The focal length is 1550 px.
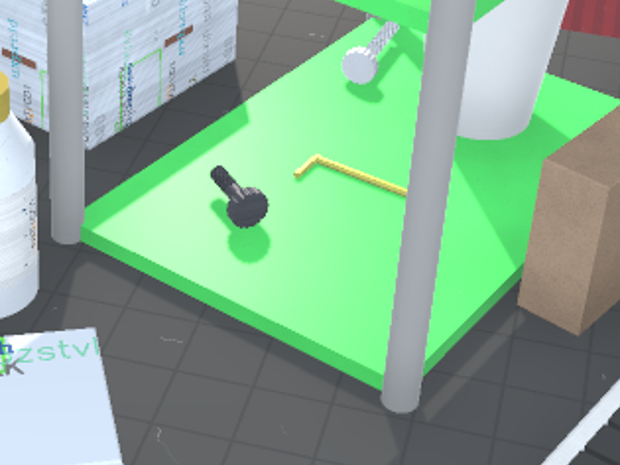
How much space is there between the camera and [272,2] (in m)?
0.909

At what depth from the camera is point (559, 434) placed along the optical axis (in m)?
0.623

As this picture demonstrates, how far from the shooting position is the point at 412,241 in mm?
579

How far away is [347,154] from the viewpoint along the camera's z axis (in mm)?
764
